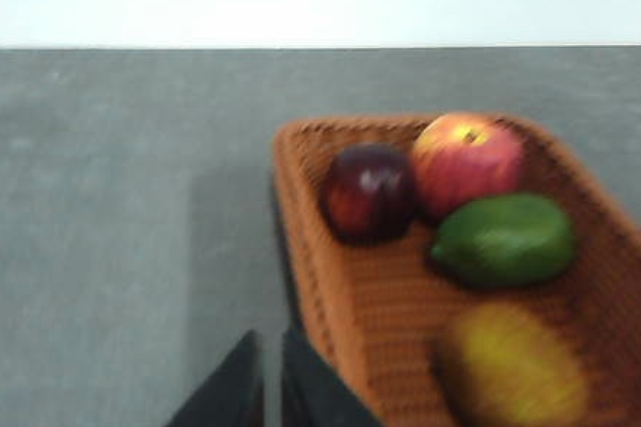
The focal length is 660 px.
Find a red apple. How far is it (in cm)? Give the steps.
Pixel: (468, 156)
Edge pixels: (415, 177), (518, 137)
Size in the image = √((518 - 415)² + (177 - 137)²) = 110 px
Actual size ≈ 7.0 cm
Distance = focal length × actual size / size in the image = 660 × 7.0 / 110 = 42.0 cm
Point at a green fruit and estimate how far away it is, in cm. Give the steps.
Pixel: (506, 239)
Edge pixels: (432, 248), (573, 233)
Size in the image = √((573 - 432)² + (248 - 233)²) = 142 px
Actual size ≈ 7.8 cm
Distance = focal length × actual size / size in the image = 660 × 7.8 / 142 = 36.3 cm
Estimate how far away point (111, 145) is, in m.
0.555
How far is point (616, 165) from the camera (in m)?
0.555
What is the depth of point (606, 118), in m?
0.629
